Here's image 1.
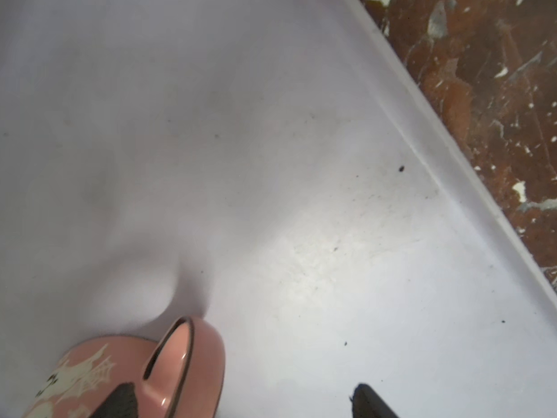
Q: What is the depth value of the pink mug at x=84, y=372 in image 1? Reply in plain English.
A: 12.6 cm from the camera.
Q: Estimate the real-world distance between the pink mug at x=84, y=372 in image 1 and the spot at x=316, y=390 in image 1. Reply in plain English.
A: Just about 12.4 cm.
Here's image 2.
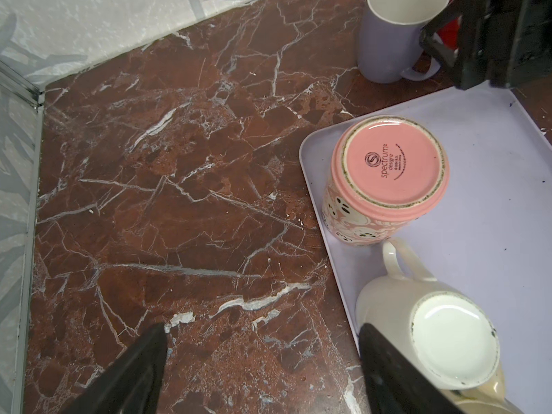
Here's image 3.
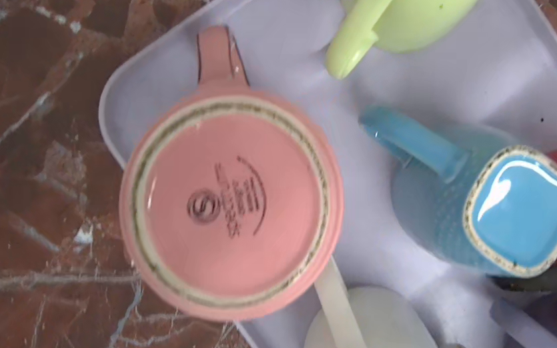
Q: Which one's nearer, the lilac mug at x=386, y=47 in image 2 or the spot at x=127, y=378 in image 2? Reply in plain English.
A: The spot at x=127, y=378 in image 2, it seems.
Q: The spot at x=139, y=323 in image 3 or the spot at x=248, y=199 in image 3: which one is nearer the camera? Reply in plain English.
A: The spot at x=248, y=199 in image 3 is closer to the camera.
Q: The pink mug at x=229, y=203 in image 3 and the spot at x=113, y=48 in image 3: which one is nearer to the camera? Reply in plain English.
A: That would be the pink mug at x=229, y=203 in image 3.
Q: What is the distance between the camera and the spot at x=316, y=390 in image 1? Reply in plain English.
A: It's about 17.4 cm away.
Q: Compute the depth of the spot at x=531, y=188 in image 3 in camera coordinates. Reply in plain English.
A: Somewhere near 18.4 cm.
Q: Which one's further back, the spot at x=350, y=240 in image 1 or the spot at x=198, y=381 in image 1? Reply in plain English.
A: I'd go with the spot at x=350, y=240 in image 1.
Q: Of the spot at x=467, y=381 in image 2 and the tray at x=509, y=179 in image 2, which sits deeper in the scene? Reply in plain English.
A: The tray at x=509, y=179 in image 2 is more distant.
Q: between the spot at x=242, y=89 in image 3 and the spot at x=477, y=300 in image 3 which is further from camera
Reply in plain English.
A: the spot at x=477, y=300 in image 3
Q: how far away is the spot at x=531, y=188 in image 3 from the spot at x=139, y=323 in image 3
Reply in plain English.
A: About 24.5 cm.
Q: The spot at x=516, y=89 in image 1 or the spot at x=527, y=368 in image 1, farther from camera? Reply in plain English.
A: The spot at x=527, y=368 in image 1 is further away.
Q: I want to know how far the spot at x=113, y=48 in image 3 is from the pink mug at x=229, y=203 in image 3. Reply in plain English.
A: Close to 16.7 cm.
